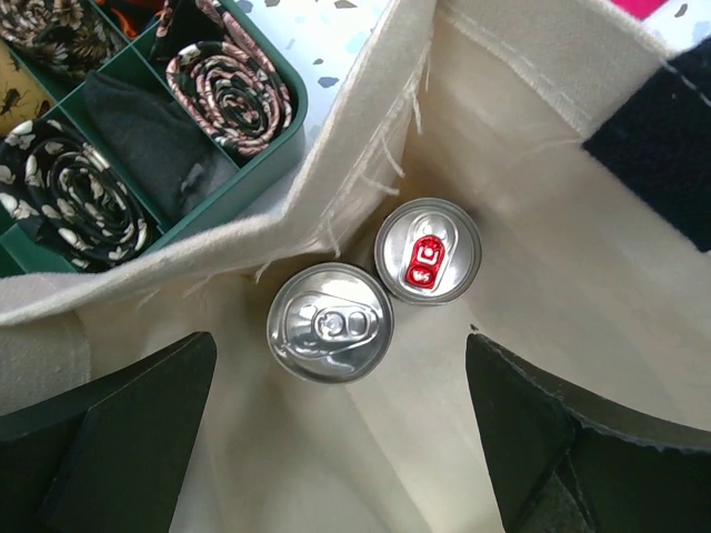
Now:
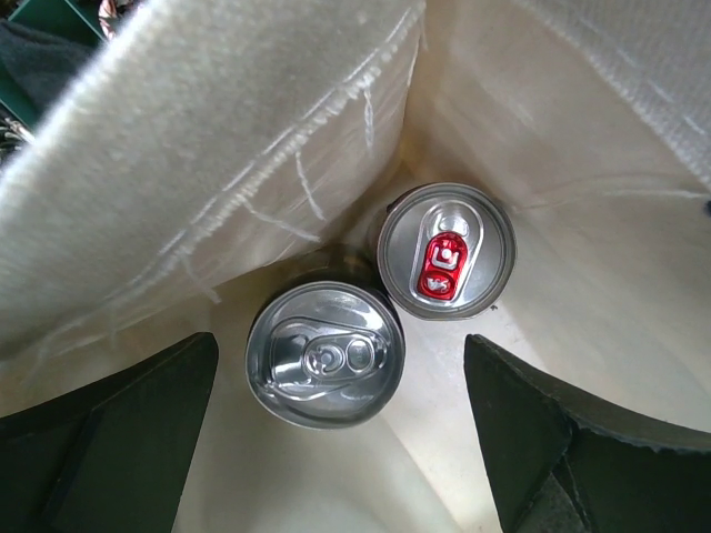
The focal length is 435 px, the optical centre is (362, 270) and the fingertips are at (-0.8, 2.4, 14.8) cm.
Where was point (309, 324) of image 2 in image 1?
[319, 297]
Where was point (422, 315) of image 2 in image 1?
[409, 302]
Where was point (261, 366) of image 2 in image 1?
[279, 329]
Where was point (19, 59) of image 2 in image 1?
[99, 100]
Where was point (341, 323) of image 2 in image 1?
[345, 298]
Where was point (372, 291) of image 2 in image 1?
[370, 275]
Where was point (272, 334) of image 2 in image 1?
[290, 303]
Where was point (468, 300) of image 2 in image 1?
[445, 291]
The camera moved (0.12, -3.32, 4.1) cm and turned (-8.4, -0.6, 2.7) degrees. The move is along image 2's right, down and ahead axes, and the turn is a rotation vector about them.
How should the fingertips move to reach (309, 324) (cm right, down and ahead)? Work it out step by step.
Same point in image 1: (319, 297)
Lens distortion: small
Corrected for the turn = (319, 297) rotated by (8.4, 0.6, -2.7) degrees = (323, 235)
Disparity in y = 235 - 324 = -89 px
Pixels from centre = 235 - 270 = -35 px
Depth = (focal length · move down - pixels from centre · move ahead) / disparity = (435 · (-3.32) - (-35) · 4.1) / (-89) = (-1444.2 - (-143.5)) / (-89) = -1300.7 / (-89) = 14.6 cm
Right of the camera = (x - centre x) · depth / focal length = (309 - 362) · 14.6 / 435 = -1.8 cm
Down from the camera = (y - centre y) · depth / focal length = (324 - 270) · 14.6 / 435 = 1.8 cm
Offset = (right, down, depth) - fingertips = (-1.8, 1.8, 14.6) - (-0.8, 2.4, 14.8) = (-1.0, -0.6, -0.2) cm
Between the fingers? yes
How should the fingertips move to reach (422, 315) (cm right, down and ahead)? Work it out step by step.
Same point in image 1: (409, 302)
Lens distortion: small
Corrected for the turn = (409, 302) rotated by (8.4, 0.6, -2.7) degrees = (414, 236)
Disparity in y = 236 - 315 = -79 px
Pixels from centre = 236 - 270 = -34 px
Depth = (focal length · move down - pixels from centre · move ahead) / disparity = (435 · (-3.32) - (-34) · 4.1) / (-79) = (-1444.2 - (-139.4)) / (-79) = -1304.8 / (-79) = 16.5 cm
Right of the camera = (x - centre x) · depth / focal length = (422 - 362) · 16.5 / 435 = 2.3 cm
Down from the camera = (y - centre y) · depth / focal length = (315 - 270) · 16.5 / 435 = 1.7 cm
Offset = (right, down, depth) - fingertips = (2.3, 1.7, 16.5) - (-0.8, 2.4, 14.8) = (3.1, -0.7, 1.7) cm
Between the fingers? no
